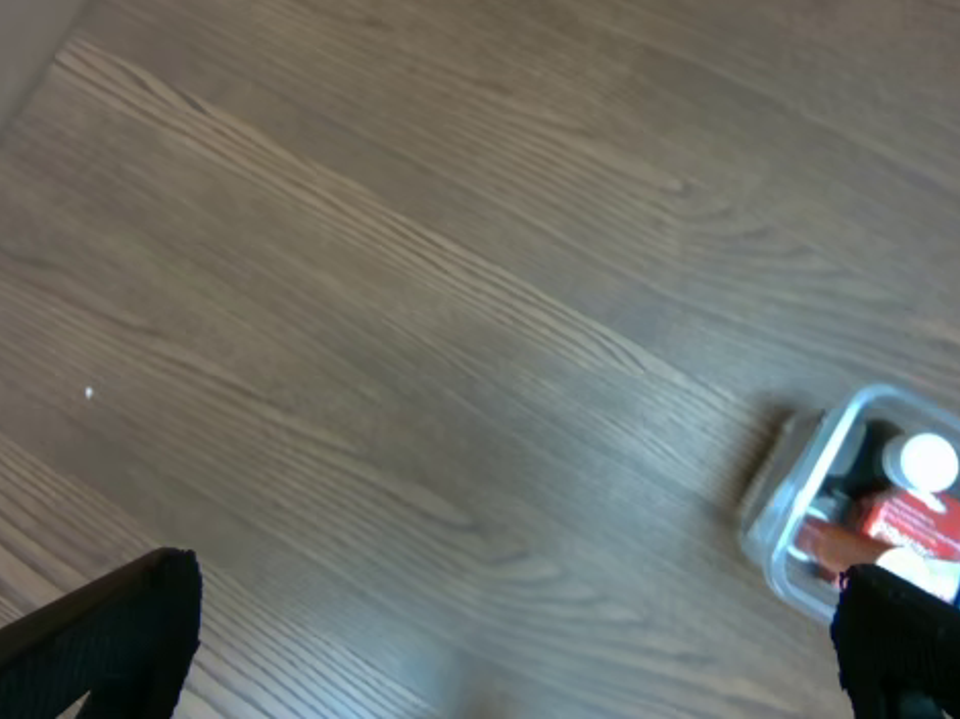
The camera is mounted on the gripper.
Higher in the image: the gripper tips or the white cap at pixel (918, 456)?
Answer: the white cap at pixel (918, 456)
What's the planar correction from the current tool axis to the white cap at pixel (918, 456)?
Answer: right 20.8cm, down 12.5cm
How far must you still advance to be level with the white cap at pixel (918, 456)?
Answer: approximately 21.2cm
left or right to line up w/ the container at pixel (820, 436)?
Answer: right
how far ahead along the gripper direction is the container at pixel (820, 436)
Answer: approximately 24.0cm
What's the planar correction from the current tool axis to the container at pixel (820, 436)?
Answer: right 16.9cm, down 13.1cm
